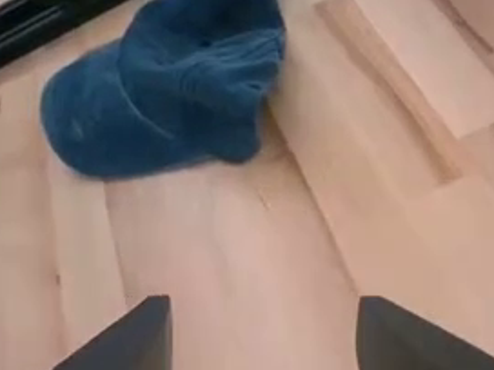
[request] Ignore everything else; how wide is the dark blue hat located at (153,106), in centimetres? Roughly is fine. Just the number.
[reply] 12
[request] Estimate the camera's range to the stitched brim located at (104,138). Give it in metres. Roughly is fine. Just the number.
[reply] 0.43
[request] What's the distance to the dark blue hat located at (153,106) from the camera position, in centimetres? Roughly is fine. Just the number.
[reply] 41
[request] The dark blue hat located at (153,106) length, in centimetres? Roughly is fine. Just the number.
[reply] 19
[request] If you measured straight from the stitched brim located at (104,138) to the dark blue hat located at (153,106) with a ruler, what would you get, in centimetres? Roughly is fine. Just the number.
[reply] 5
